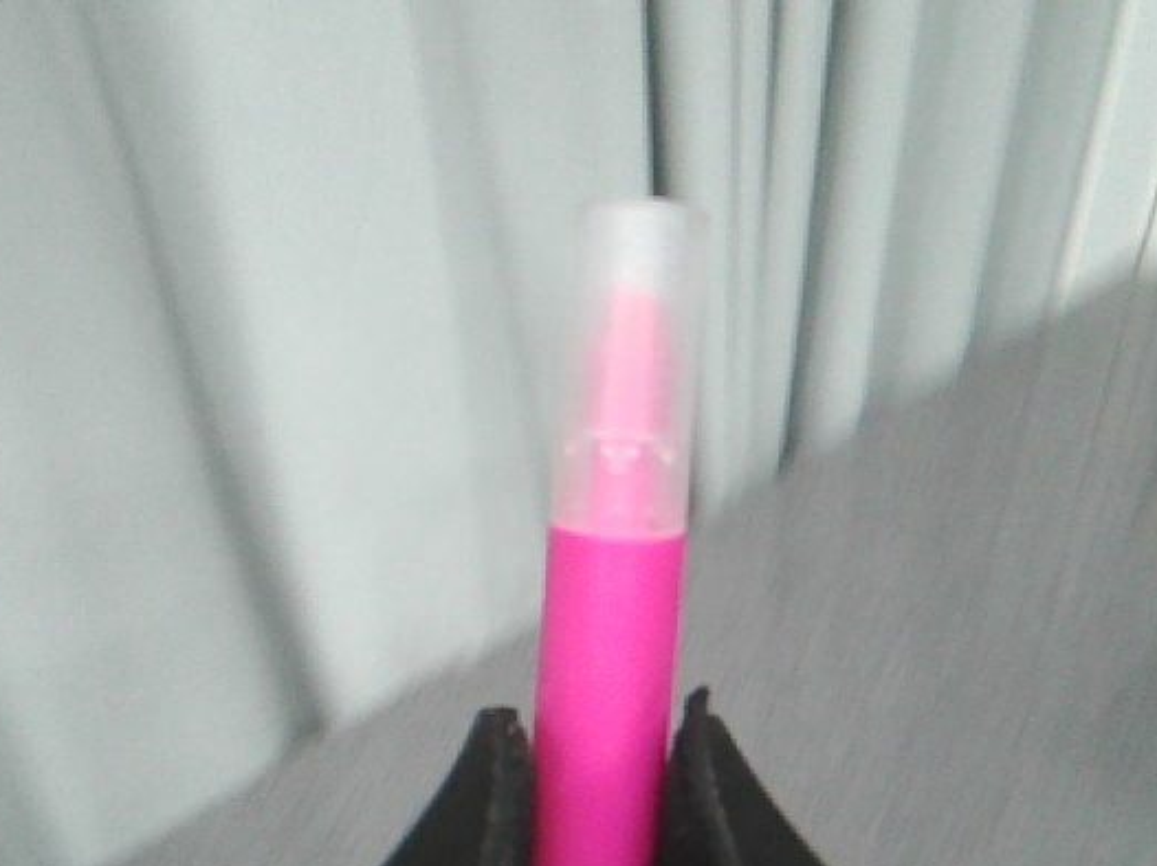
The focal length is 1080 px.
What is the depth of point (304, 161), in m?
0.370
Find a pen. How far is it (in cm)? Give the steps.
Pixel: (623, 460)
Endpoints: (541, 623), (675, 633)
Size in the image = √((675 − 541)² + (633 − 623)²) = 134 px
Real size ≈ 1.3 cm
Depth = focal length × real size / size in the image = 1080 × 1.3 / 134 = 10.5 cm
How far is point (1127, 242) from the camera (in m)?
0.848
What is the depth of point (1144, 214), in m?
0.846
